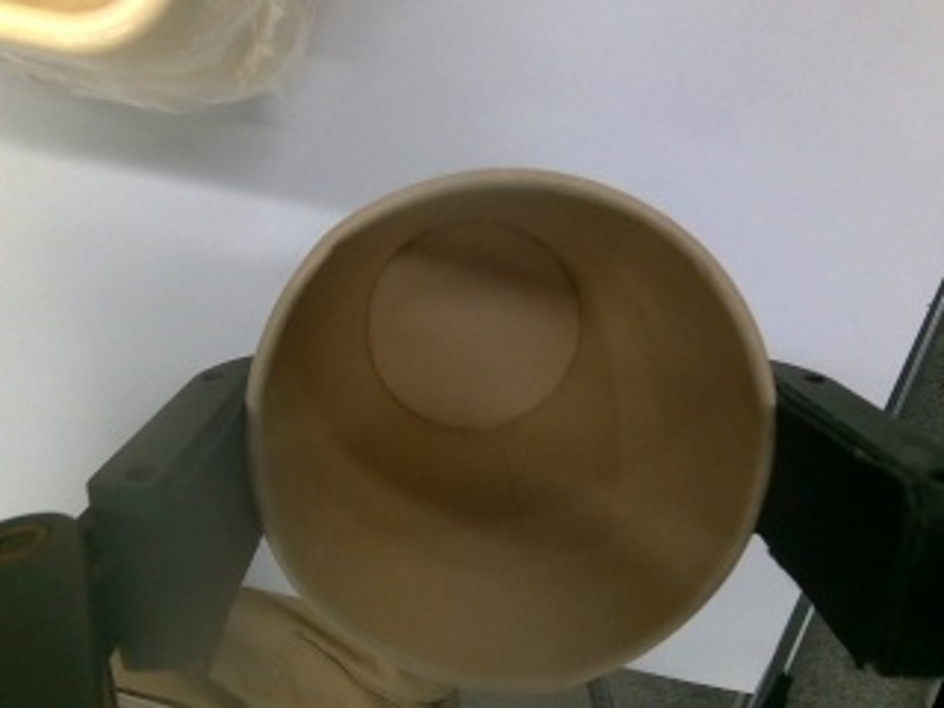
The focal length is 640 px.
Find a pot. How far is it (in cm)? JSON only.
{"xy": [98, 45], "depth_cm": 14.7}
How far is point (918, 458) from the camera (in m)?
0.07
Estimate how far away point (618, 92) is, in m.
0.30
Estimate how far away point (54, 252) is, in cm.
30.6
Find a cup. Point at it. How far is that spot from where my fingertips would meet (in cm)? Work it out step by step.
Where the fingertips would meet: pixel (495, 390), depth ≈ 11.2 cm
Cup: pixel (514, 429), depth ≈ 17.7 cm
Forward = object depth − fingertip depth = 17.7 − 11.2 = 6.5 cm
Right of the fingertips ≈ 1.1 cm
Down from the fingertips ≈ 1.4 cm
Total distance = √(forward² + right² + down²) = √(6.5² + 1.1² + 1.4²) = 6.7 cm
